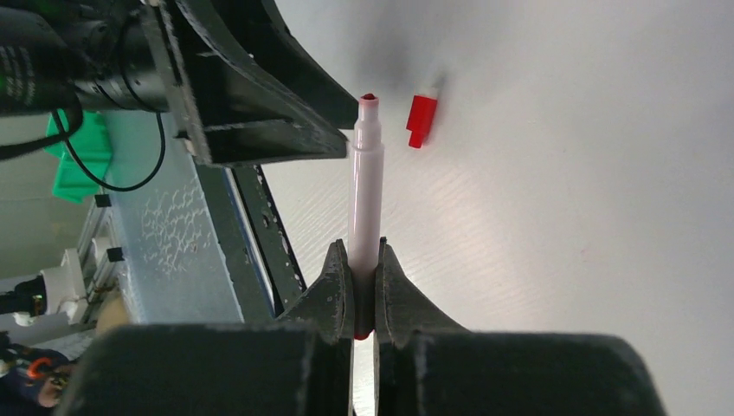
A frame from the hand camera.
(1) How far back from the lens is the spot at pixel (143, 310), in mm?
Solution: 676 millimetres
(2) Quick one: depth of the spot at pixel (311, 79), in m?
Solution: 0.245 metres
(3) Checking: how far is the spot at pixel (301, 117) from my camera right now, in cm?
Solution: 20.5 centimetres
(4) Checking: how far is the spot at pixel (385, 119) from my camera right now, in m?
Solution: 0.277 metres
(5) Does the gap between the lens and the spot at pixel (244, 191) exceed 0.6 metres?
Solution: nope
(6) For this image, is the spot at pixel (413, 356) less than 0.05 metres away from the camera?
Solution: yep
